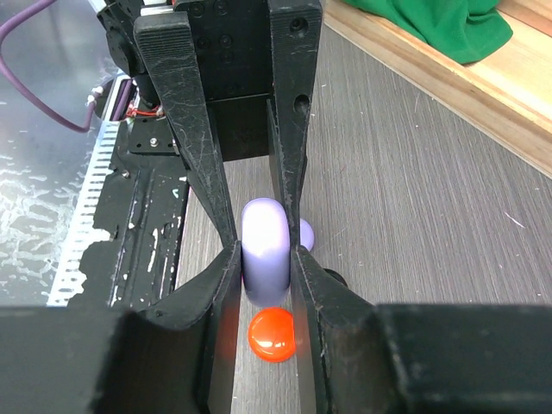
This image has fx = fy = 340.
Question: between the surface at (225, 148) and the surface at (474, 215) which is further from camera
Use a full sentence.
Answer: Of the surface at (225, 148) and the surface at (474, 215), the one sitting further away is the surface at (474, 215).

Question: between the surface at (279, 245) and the surface at (387, 297) which is further from camera
Use a full sentence.
Answer: Of the surface at (279, 245) and the surface at (387, 297), the one sitting further away is the surface at (387, 297).

Question: between the surface at (167, 84) and the surface at (248, 348) which is further from camera
Use a full sentence.
Answer: Of the surface at (167, 84) and the surface at (248, 348), the one sitting further away is the surface at (248, 348).

Question: Estimate how far from the lens the surface at (188, 264) is. Use a full sentence.
Answer: Measured from the camera, the surface at (188, 264) is 364 mm away.

Question: Say how far the surface at (279, 245) is from the surface at (167, 84). Use a full sentence.
Answer: A string stretched from the surface at (279, 245) to the surface at (167, 84) would measure 83 mm.

Question: Please compute the straight-line distance between the surface at (225, 148) and the surface at (248, 348). Use a full sentence.
Answer: From the surface at (225, 148) to the surface at (248, 348) it is 208 mm.

Question: How much distance lies between the surface at (474, 215) and the surface at (387, 297), point to point? Use a full sentence.
Answer: Measured in 3D, the distance from the surface at (474, 215) to the surface at (387, 297) is 145 mm.

